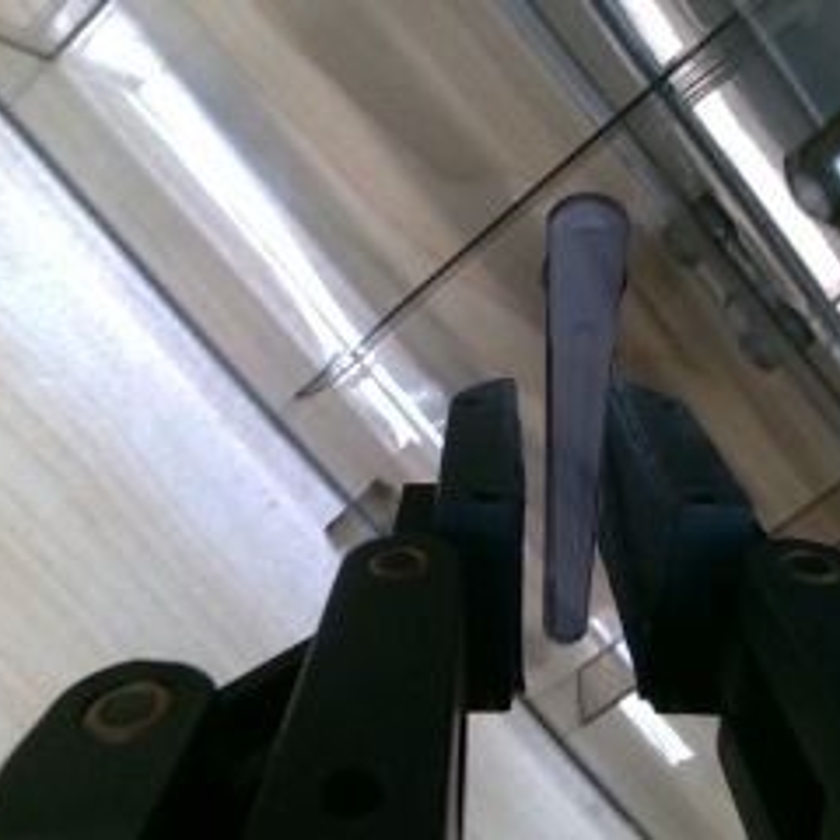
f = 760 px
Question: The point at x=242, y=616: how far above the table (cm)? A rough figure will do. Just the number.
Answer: 0

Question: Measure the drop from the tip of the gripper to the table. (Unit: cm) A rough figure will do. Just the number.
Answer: 6

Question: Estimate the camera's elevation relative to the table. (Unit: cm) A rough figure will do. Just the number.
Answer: 17

